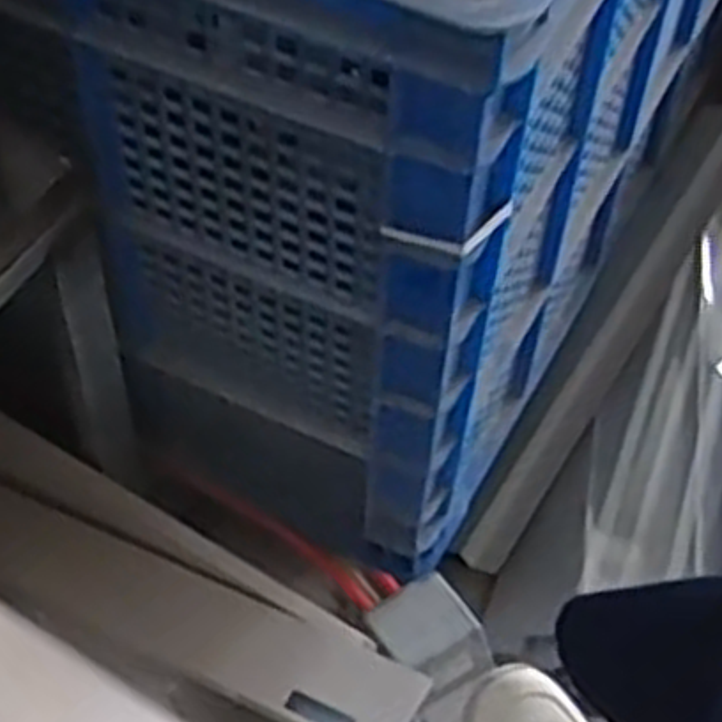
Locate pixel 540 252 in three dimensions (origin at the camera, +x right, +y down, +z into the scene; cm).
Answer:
(13.0, -7.8, 95.0)

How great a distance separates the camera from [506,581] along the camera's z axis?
1.054 metres

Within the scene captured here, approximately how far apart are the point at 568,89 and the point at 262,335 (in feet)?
0.811

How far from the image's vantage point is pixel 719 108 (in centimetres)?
132.7

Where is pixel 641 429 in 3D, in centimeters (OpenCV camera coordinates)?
(23.8, 6.0, 109.8)

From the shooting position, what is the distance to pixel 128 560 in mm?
974

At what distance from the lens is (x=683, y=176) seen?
127.4 centimetres

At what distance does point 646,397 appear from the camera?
1.120 meters

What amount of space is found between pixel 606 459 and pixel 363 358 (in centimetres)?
35.8

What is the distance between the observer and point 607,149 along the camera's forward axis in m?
1.039

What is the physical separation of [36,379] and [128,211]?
17.0 centimetres

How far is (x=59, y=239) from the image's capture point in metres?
0.761

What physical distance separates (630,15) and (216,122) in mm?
363

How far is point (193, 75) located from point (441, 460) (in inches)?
12.77

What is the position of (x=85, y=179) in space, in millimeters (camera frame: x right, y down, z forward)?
(-165, -108, 763)

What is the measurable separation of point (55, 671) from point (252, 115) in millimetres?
330

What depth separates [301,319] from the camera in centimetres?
82.3

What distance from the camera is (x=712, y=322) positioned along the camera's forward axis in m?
1.162
